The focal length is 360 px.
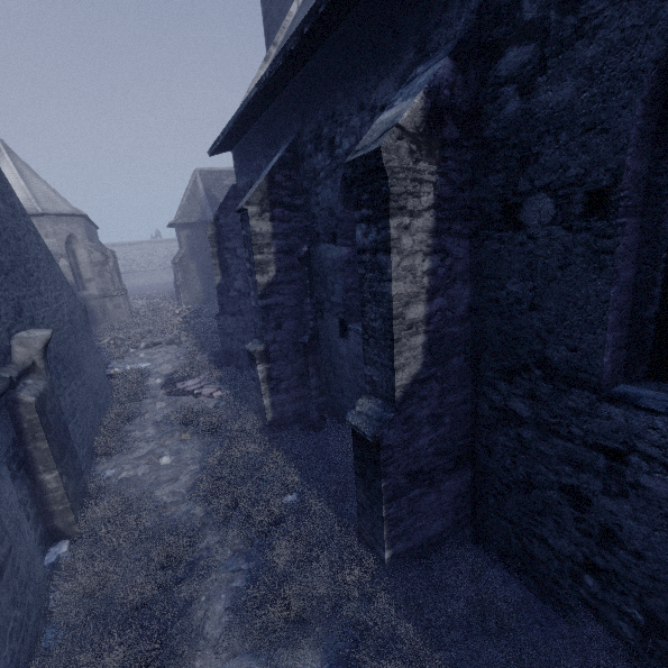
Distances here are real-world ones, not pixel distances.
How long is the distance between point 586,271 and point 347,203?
167 inches

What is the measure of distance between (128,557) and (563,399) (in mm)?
5747

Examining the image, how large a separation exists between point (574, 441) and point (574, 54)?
323 centimetres

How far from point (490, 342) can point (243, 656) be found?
431cm

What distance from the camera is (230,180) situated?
108 ft

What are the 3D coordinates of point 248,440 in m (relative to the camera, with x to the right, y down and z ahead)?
(-1.80, 2.26, 7.57)

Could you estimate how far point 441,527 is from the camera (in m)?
4.55

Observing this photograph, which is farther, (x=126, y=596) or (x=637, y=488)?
(x=126, y=596)

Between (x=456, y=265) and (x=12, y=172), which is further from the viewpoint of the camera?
(x=12, y=172)

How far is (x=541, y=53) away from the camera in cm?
298

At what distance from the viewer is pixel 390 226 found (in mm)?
3450

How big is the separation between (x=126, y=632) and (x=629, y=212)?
21.3 feet

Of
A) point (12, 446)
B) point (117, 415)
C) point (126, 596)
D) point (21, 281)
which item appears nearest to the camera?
point (126, 596)

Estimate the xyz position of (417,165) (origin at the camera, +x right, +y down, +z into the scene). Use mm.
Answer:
(797, -1610, 3468)

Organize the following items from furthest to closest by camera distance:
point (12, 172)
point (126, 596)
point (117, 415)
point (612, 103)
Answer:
point (12, 172) → point (117, 415) → point (126, 596) → point (612, 103)

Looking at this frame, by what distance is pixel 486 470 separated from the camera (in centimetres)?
440

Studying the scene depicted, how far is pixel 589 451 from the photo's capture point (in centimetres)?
323

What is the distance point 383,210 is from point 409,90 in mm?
1316

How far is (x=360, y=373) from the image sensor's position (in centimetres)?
672

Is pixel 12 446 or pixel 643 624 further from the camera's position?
pixel 12 446

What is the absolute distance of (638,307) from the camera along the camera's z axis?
3006 millimetres

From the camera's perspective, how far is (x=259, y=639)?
3.90m

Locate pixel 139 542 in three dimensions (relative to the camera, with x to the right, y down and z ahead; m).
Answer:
(-2.74, 2.95, 5.04)
